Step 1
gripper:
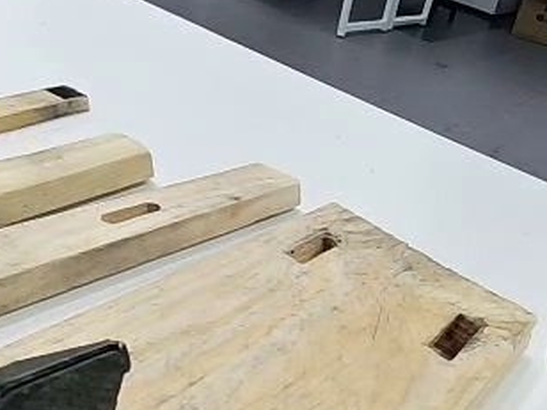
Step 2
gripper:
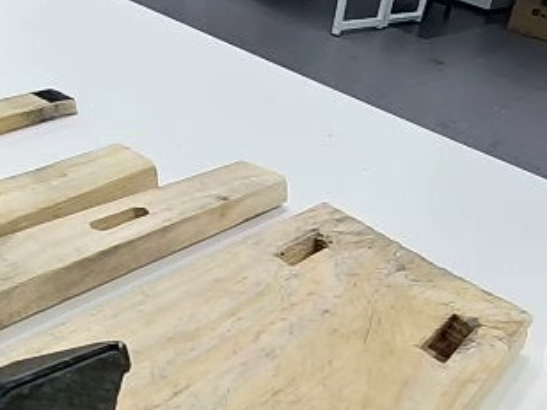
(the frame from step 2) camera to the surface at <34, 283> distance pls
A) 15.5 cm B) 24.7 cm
B
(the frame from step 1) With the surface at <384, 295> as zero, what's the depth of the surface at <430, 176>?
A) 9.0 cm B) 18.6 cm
B
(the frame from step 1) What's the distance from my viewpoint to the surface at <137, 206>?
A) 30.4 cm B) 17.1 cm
A
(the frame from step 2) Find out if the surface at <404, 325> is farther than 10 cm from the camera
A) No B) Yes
B
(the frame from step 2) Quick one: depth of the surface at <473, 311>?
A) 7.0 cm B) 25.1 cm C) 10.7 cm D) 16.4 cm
B
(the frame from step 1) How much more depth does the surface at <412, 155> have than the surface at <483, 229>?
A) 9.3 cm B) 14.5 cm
A
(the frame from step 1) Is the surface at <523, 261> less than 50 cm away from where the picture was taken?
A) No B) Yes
B
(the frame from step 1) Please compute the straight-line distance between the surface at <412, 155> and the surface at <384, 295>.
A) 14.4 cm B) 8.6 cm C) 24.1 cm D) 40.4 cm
C
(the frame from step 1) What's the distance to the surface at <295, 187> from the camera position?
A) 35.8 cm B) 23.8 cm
A
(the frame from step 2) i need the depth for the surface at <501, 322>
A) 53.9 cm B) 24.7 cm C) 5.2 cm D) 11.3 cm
B
